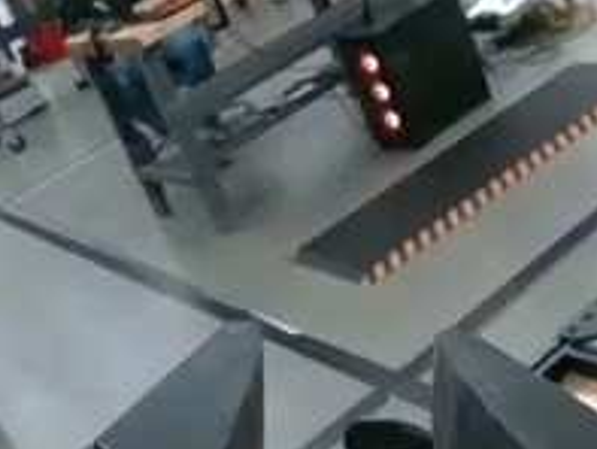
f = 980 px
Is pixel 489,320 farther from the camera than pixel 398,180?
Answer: Nope.
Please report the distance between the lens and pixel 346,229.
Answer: Roughly 3.54 m.
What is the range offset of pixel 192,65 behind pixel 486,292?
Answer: Roughly 1.02 m.
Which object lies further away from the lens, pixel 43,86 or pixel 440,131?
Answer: Pixel 43,86.
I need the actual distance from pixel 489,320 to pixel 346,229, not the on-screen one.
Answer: Roughly 0.95 m.
